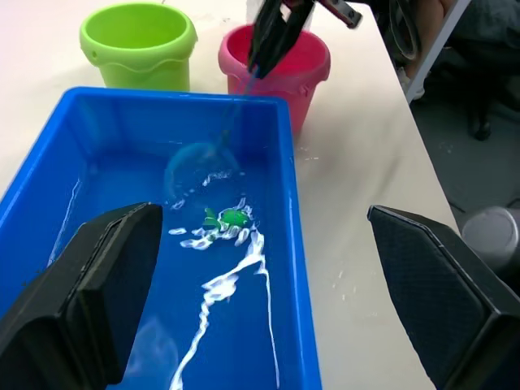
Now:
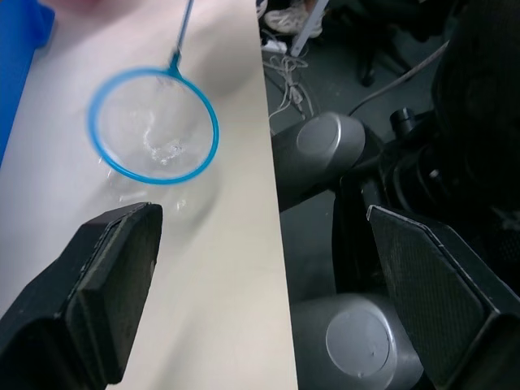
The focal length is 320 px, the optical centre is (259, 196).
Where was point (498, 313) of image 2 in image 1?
on the gripper
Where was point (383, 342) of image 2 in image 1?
out of view
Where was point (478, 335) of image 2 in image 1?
on the gripper
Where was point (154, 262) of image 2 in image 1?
on the gripper
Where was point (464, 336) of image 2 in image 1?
on the gripper
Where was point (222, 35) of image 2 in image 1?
[384, 145]
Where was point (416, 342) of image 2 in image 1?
on the gripper
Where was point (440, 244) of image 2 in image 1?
on the gripper
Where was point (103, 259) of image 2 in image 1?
on the gripper
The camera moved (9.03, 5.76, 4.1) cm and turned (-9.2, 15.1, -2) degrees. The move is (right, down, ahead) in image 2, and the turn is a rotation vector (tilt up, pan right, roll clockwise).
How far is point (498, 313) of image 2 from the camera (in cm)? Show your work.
In image 1: it moves with the camera, so can't triangulate
Depth by eye: about 5.4 cm
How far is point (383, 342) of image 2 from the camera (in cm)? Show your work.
In image 1: out of view, so can't triangulate
Depth by eye: about 29.3 cm
